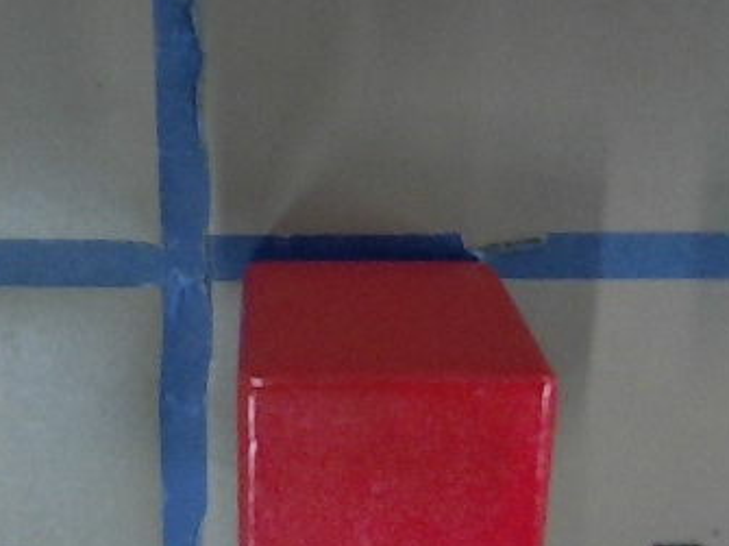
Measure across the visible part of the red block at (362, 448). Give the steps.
Physical size ≈ 4.8 cm
Edges: (240, 448), (551, 448)
Size in the image = 551 - 240 = 311 px
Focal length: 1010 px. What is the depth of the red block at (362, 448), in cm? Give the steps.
Depth = focal length * physical size / size in the image = 1010 * 4.8 / 311 = 15.6 cm
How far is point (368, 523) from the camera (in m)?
0.160
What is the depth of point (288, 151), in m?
0.193
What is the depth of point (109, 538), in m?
0.218
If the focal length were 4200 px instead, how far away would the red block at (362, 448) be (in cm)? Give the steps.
Depth = focal length * physical size / size in the image = 4200 * 4.8 / 311 = 64.8 cm
